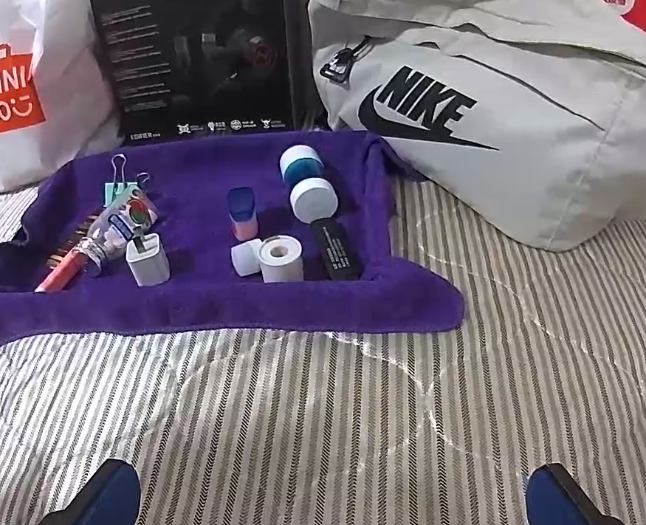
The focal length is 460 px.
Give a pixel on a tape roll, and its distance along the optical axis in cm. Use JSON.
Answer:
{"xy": [283, 261], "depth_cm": 29.3}

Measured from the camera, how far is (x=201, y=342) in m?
0.29

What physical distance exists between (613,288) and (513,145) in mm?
138

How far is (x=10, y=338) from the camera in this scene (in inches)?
11.93

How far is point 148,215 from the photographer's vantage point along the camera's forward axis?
1.219 ft

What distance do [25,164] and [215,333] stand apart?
1.202ft

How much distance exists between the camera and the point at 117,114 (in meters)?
0.50

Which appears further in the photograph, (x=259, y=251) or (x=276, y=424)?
(x=259, y=251)

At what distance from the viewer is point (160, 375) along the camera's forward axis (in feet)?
0.90

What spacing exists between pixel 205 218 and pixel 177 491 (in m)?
0.23

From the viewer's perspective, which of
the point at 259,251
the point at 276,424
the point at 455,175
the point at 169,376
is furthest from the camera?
the point at 455,175

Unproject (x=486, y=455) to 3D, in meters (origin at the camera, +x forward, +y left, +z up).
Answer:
(0.219, -0.090, -0.103)

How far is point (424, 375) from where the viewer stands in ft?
0.85

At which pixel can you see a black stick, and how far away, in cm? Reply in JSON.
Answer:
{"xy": [342, 253], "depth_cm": 32.2}

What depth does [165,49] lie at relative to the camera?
1.409 ft

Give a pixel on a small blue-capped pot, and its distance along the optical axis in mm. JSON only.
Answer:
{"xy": [241, 213], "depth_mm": 333}

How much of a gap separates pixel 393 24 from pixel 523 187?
0.641 ft

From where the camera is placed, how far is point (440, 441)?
0.23 meters

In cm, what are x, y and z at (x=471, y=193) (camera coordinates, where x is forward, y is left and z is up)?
(35.5, -12.0, 5.9)

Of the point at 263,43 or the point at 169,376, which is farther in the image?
the point at 263,43
